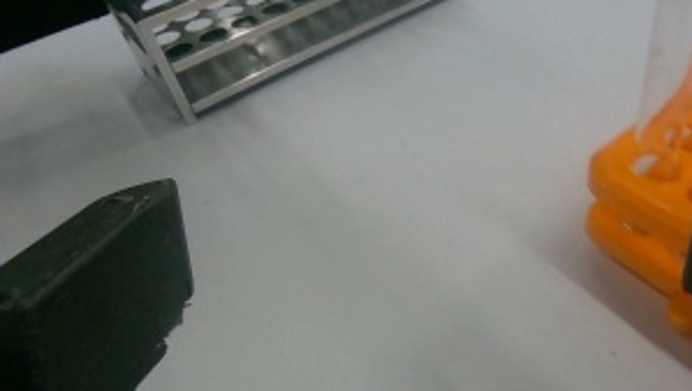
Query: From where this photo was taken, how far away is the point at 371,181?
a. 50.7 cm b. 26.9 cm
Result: b
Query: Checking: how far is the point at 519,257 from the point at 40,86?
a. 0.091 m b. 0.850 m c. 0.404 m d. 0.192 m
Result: c
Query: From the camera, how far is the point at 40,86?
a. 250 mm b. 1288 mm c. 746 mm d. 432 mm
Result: d
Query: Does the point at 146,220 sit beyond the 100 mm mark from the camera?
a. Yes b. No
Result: b
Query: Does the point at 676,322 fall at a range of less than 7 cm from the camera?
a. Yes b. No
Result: b
